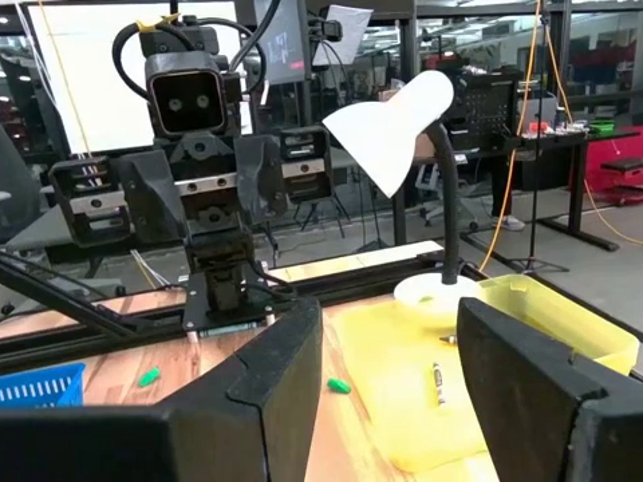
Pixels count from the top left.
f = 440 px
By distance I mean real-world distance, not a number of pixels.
The vector from point column 303, row 213 to point column 110, row 150 has a length of 1.45 m.
The photo places point column 572, row 383 at a depth of 0.06 m.
Comparing point column 303, row 213 with point column 511, row 138, the nearer to the camera is point column 511, row 138.
Of point column 267, row 139 and point column 445, row 164, the one farther from the camera is point column 445, row 164.
Going straight from point column 267, row 139 to point column 511, row 138 covers 2.29 m.
The distance between the camera and point column 110, row 150 comes out to 2.77 m.
The distance between the lens and point column 67, row 68 is 2.56 m.
